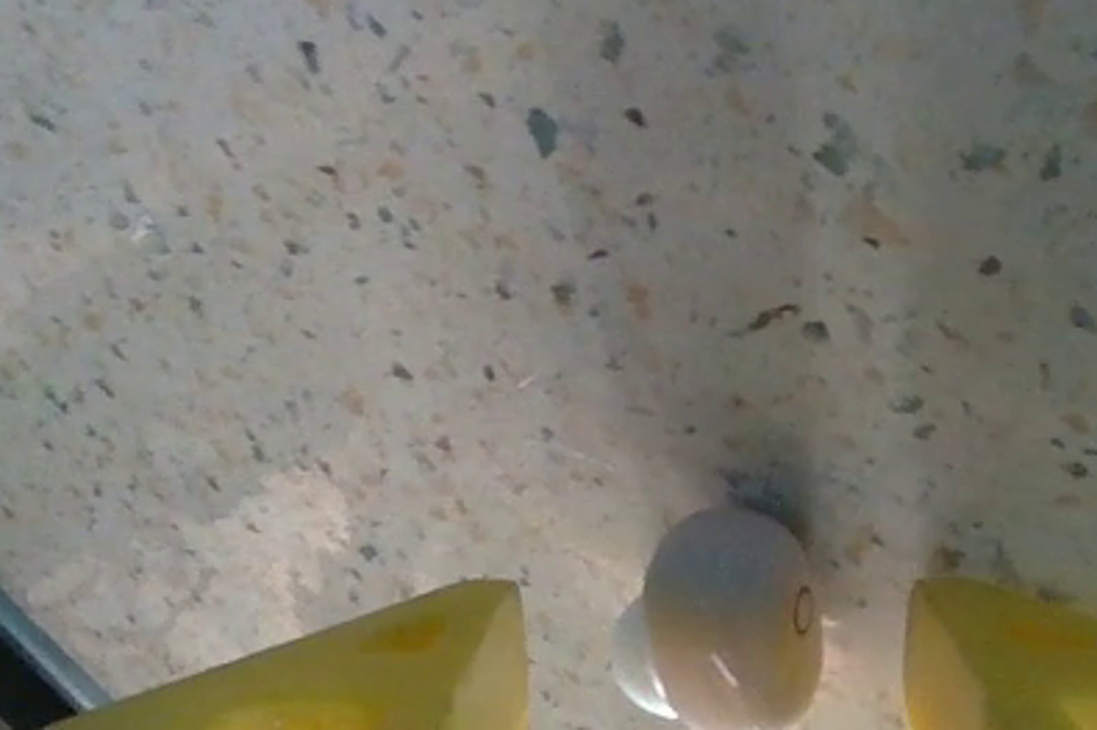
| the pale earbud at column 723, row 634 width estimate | 16 millimetres |
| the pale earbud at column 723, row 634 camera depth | 90 millimetres |
